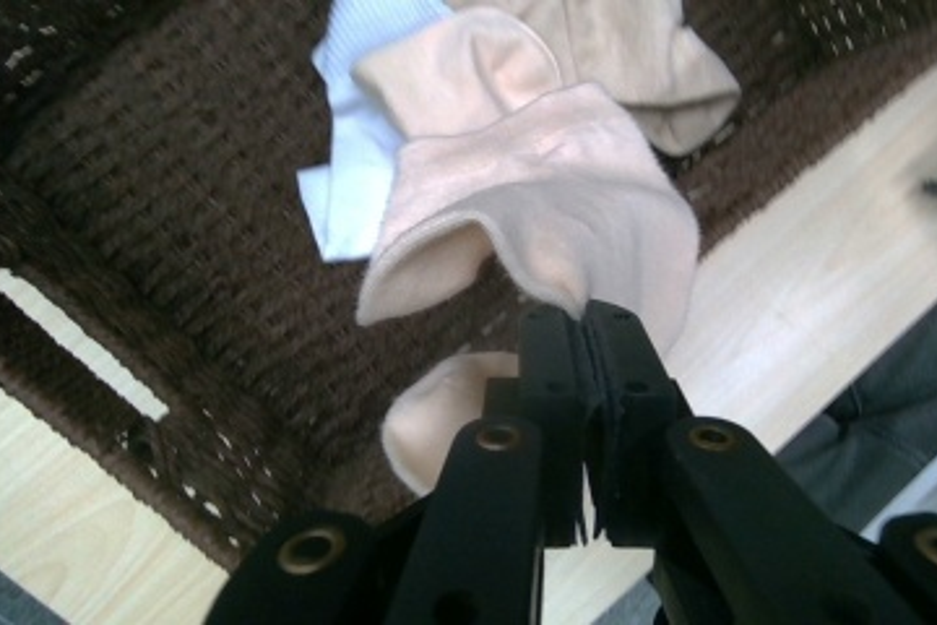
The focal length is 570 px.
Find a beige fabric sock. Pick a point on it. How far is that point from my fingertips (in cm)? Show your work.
Where the fingertips would meet: at (569, 350), depth ≈ 11.4 cm
Beige fabric sock: at (448, 79), depth ≈ 26.2 cm
Ahead = object depth - fingertip depth = 26.2 - 11.4 = 14.8 cm
Right of the fingertips ≈ -4.3 cm
Down from the fingertips ≈ -11.6 cm
Distance = sqrt(ahead^2 + right^2 + down^2) = sqrt(14.8^2 + (-4.3)^2 + (-11.6)^2) = 19.3 cm
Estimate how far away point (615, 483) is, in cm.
8.3
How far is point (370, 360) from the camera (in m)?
0.315
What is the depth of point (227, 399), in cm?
27.6
